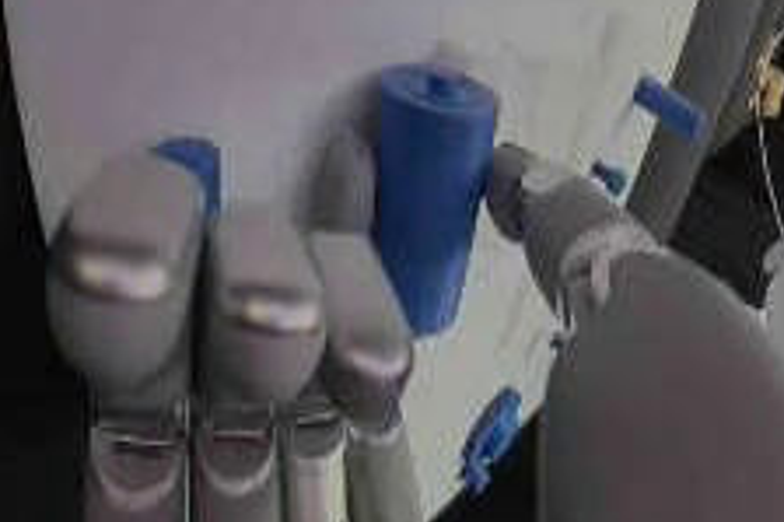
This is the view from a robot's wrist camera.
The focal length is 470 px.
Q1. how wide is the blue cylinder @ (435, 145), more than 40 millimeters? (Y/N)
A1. N

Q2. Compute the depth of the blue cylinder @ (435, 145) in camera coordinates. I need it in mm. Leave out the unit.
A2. 116

